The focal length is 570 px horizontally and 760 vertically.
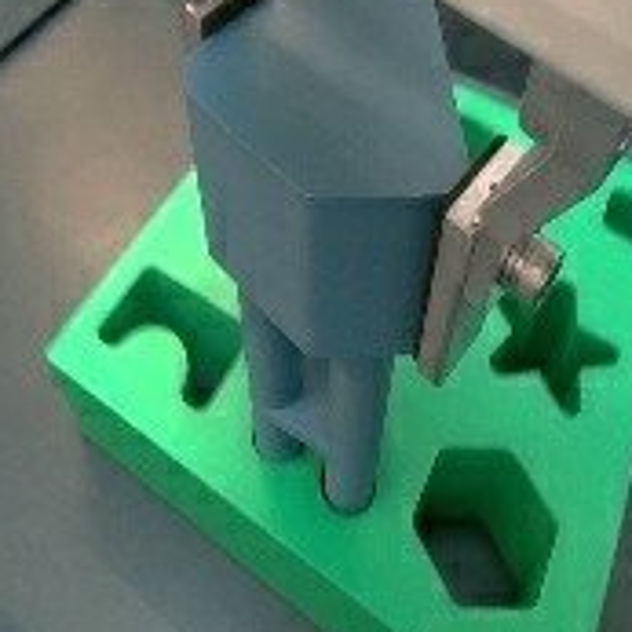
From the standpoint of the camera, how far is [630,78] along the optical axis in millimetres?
70

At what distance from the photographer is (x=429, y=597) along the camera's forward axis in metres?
0.202

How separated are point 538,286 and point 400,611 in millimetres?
121

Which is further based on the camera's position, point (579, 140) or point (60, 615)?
point (60, 615)

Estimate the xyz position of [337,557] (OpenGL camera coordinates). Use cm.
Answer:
(0.8, -6.7, -20.9)

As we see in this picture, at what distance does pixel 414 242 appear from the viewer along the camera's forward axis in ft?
0.412

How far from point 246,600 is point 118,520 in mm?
69

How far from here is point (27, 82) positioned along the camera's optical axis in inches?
17.04

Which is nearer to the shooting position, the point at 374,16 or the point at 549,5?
the point at 549,5

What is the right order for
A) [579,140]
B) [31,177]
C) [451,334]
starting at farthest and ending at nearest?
[31,177]
[451,334]
[579,140]

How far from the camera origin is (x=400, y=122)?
130mm

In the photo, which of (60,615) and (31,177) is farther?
(31,177)

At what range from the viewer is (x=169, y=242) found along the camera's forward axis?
28.4 centimetres

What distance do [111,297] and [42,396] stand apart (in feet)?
0.232

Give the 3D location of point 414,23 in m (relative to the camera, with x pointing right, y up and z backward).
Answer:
(0.025, 0.056, -0.148)

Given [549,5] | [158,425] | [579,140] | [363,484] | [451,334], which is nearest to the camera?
[549,5]

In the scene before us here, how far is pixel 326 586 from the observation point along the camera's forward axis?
212mm

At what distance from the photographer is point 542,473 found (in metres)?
0.226

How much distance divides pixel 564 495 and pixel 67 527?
0.221m

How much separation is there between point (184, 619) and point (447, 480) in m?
0.124

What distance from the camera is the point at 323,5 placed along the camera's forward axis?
152 millimetres

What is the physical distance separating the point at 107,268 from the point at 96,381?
0.112m

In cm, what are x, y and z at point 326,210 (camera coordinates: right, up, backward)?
(0.2, 1.7, -12.1)
